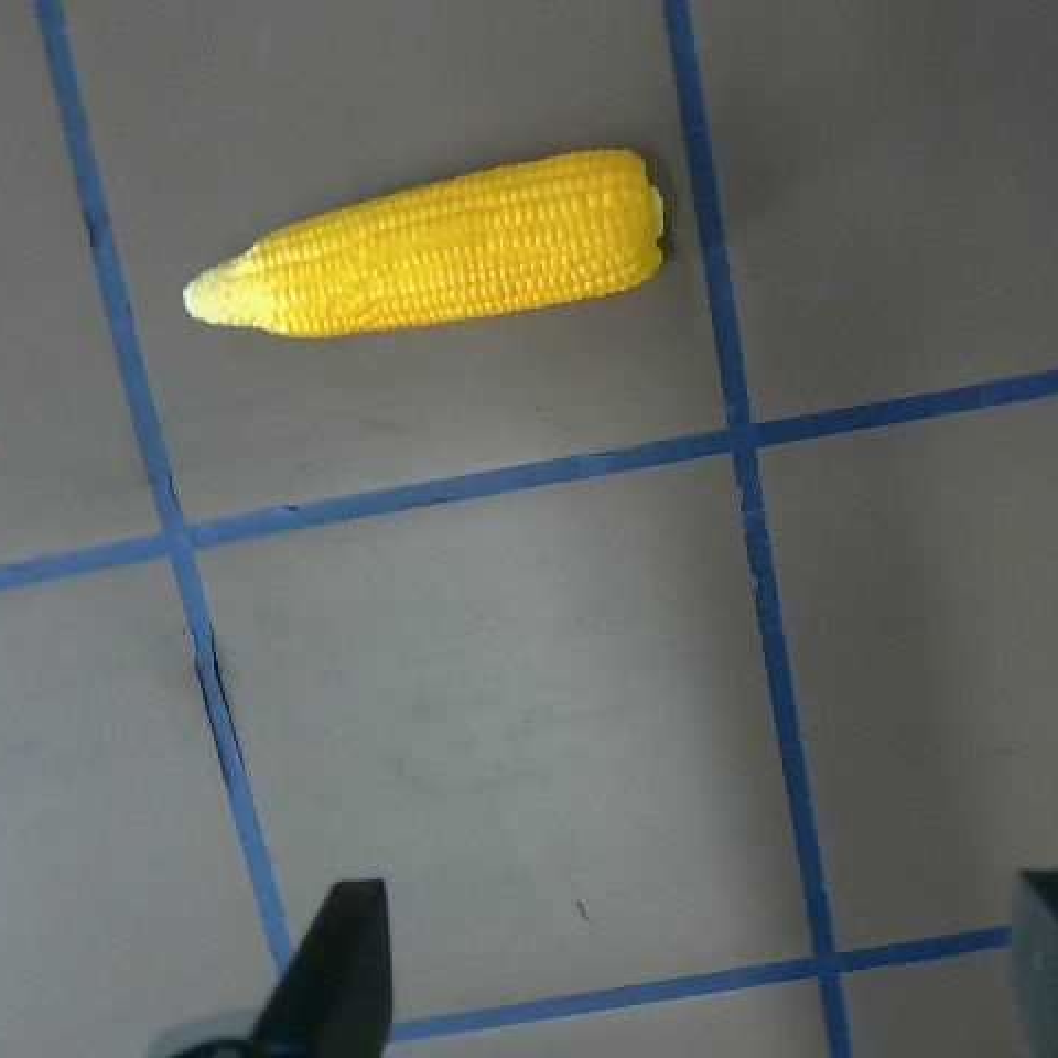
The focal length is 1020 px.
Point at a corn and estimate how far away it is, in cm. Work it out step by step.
Position in the image: (558, 230)
Endpoints: (186, 299), (663, 210)
Apparent span = √((663 − 186)² + (299 − 210)²) = 485 px
Real span ≈ 18.2 cm
Distance = focal length × real span / apparent span = 1020 × 18.2 / 485 = 38.3 cm
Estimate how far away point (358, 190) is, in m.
0.402
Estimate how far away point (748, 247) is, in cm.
40.1
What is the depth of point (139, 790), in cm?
44.7
